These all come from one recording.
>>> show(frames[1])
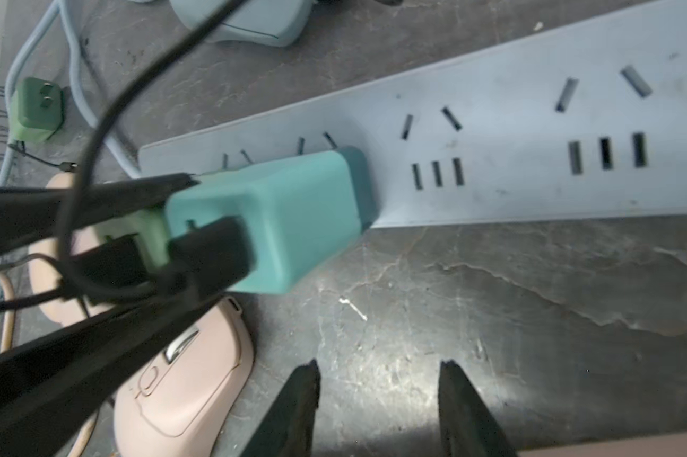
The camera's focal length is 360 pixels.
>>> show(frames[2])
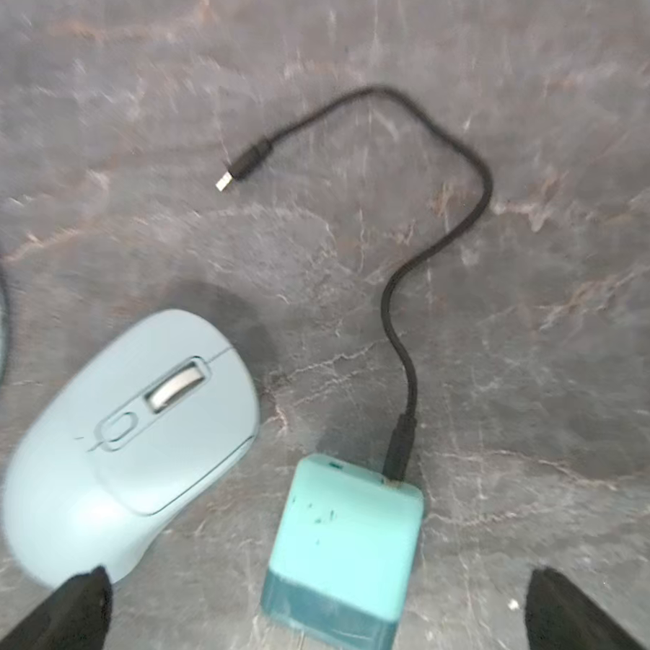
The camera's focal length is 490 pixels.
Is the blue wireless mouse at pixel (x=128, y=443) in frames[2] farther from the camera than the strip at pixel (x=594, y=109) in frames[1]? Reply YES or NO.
YES
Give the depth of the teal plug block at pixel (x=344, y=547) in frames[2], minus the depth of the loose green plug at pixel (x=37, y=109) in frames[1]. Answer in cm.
-17
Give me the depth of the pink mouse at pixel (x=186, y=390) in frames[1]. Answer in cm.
16
